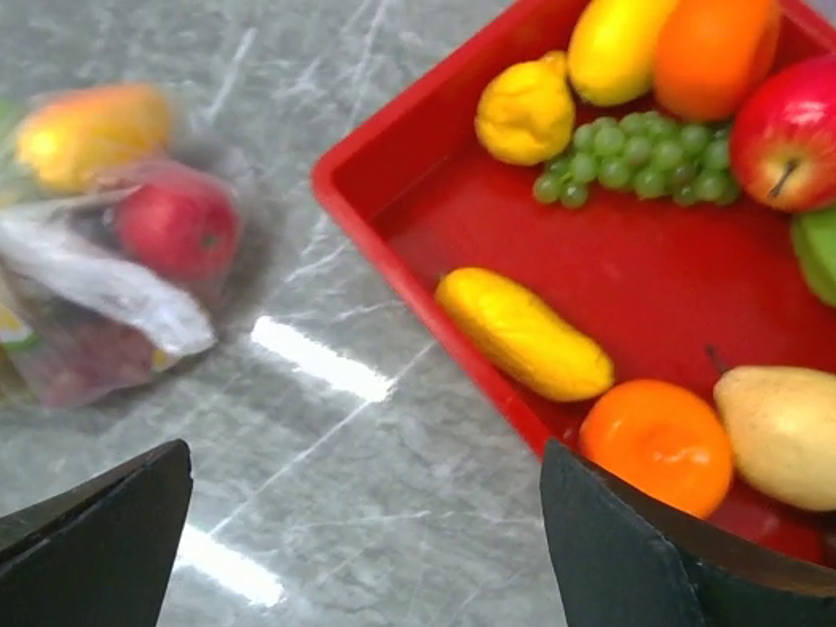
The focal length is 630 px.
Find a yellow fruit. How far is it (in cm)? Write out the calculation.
Location: (508, 323)
Opposite edges: (447, 276), (597, 395)
Span in the image = √((597 − 447)² + (395 − 276)²) = 191 px
Real span ≈ 11.6 cm
Depth = focal length × real span ÷ span in the image = 630 × 11.6 ÷ 191 = 38.3 cm
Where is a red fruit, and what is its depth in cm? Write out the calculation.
Location: (806, 136)
Opposite edges: (806, 61), (806, 209)
Span in the image = 209 − 61 = 148 px
Real span ≈ 7.9 cm
Depth = focal length × real span ÷ span in the image = 630 × 7.9 ÷ 148 = 33.6 cm
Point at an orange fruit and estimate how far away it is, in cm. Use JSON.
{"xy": [650, 431], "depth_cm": 34.9}
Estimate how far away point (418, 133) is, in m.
0.406
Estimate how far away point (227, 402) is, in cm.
44.7
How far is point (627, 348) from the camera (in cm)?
41.1
